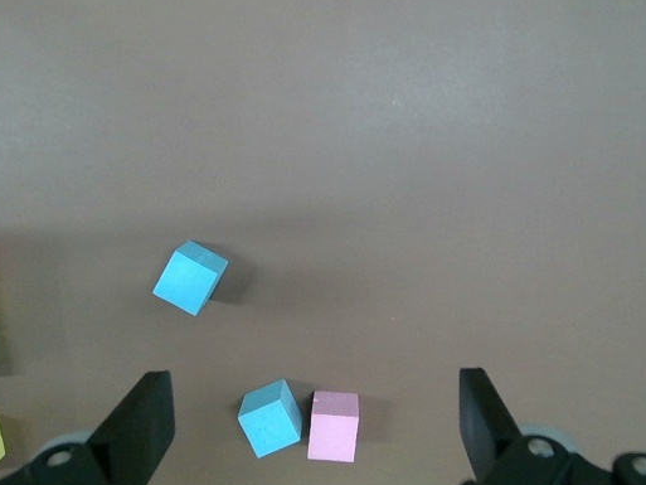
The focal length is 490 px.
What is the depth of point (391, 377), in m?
0.660
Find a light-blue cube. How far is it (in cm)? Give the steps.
Location: (193, 271)
Edge pixels: (175, 304), (206, 248)
Apparent size = sqrt((206 - 175)**2 + (304 - 248)**2) = 64 px
Actual size ~ 7.7 cm
Depth = focal length * actual size / apparent size = 490 * 7.7 / 64 = 59.0 cm
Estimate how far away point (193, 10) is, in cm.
60.0
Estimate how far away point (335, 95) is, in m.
0.615
